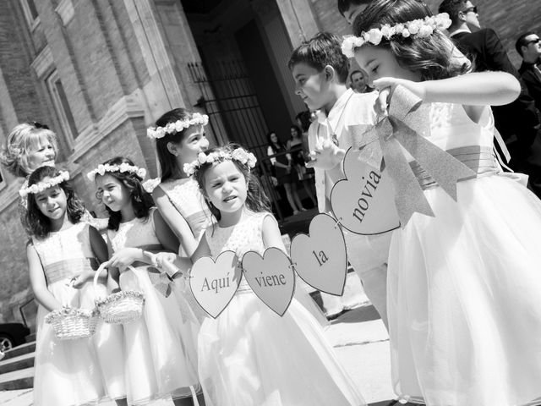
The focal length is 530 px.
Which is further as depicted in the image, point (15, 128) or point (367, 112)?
point (15, 128)

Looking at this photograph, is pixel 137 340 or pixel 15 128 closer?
pixel 137 340

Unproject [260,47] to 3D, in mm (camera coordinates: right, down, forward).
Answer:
(-257, -4096, 13961)

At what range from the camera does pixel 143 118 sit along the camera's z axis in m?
10.3

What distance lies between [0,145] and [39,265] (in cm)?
1169

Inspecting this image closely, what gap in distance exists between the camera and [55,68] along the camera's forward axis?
516 inches

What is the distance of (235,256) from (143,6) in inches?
345

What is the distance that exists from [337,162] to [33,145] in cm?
268

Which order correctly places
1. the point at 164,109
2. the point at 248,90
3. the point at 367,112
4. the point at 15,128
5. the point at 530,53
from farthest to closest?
the point at 248,90
the point at 164,109
the point at 530,53
the point at 15,128
the point at 367,112

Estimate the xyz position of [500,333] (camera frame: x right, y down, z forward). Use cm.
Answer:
(67, 38, 155)

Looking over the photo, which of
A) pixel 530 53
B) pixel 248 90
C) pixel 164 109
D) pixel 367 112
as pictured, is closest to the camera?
pixel 367 112

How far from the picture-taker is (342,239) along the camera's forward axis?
1.88m

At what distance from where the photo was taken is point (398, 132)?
1.74m

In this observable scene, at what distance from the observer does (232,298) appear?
226 cm

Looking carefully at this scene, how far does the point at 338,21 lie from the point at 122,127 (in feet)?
16.5

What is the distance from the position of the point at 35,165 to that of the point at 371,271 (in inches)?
105

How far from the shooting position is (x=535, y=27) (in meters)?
5.48

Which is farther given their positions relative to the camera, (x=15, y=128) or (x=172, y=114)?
(x=15, y=128)

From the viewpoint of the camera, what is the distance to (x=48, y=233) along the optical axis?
3.47m

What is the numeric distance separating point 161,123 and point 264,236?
1.17m

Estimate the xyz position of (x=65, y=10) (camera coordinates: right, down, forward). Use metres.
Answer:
(-4.44, -4.17, 11.45)

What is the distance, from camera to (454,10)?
159 inches

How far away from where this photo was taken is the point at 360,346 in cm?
338
